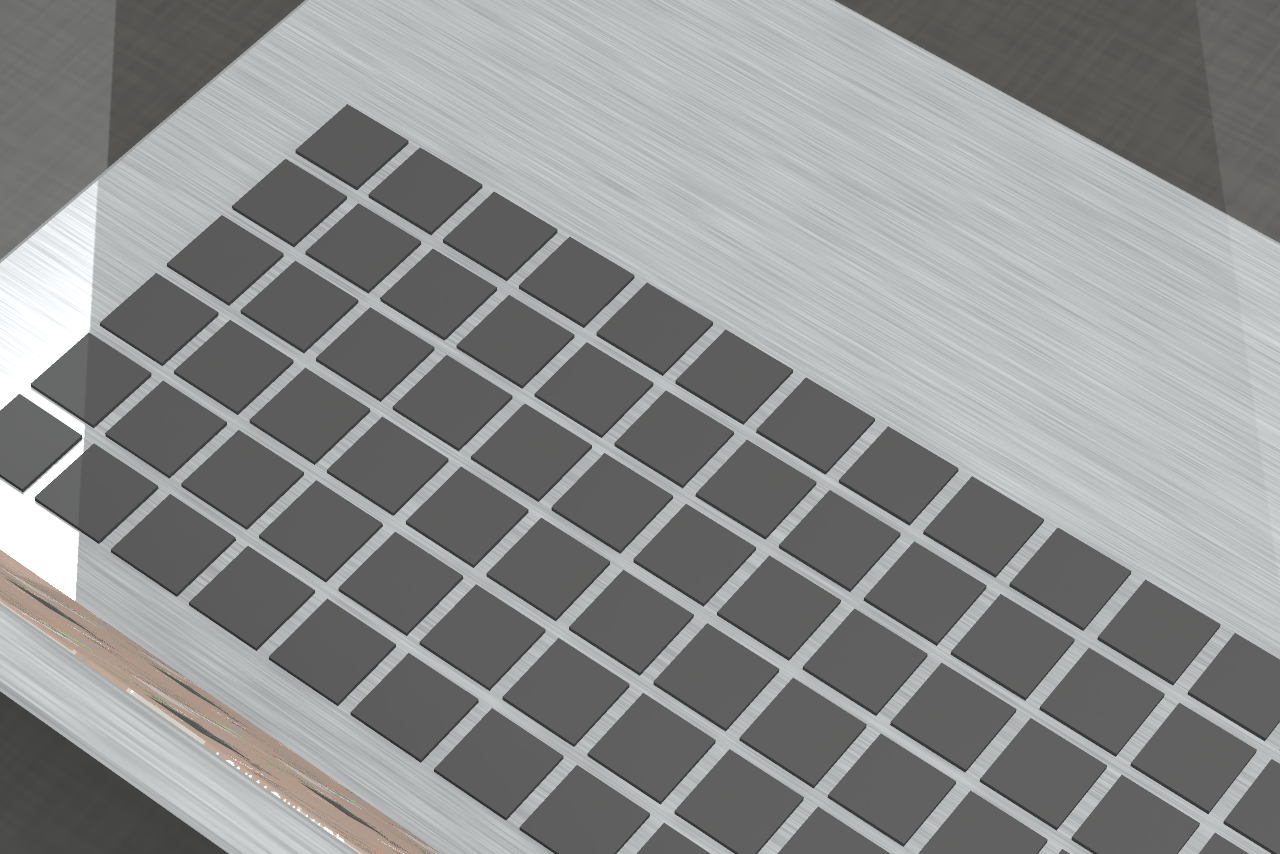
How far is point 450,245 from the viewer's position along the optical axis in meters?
0.667

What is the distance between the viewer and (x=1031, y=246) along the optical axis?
2.199 feet

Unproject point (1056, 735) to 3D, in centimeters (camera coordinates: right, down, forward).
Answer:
(7.3, 5.4, 59.9)

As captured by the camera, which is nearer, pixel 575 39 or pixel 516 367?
pixel 516 367

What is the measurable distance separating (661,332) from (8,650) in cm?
27.1

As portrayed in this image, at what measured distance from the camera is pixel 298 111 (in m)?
0.688

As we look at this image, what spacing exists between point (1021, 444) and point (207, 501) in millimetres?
152

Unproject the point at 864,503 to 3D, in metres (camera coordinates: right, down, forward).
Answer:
(0.042, 0.014, 0.631)

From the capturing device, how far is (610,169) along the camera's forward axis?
68.0 centimetres

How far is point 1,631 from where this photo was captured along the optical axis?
0.398 meters

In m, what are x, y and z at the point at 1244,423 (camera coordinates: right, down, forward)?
(0.114, -0.001, 0.644)

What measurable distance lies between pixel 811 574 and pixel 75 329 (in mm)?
150

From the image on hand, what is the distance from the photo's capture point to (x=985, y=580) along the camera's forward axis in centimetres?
62.1

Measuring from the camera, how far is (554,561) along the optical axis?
62.0 cm

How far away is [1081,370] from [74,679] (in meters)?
0.300

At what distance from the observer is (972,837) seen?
0.586m

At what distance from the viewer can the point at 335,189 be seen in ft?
2.212

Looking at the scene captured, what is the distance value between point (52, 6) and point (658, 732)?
228 millimetres

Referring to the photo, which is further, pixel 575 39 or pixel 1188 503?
pixel 575 39

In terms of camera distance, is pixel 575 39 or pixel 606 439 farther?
pixel 575 39
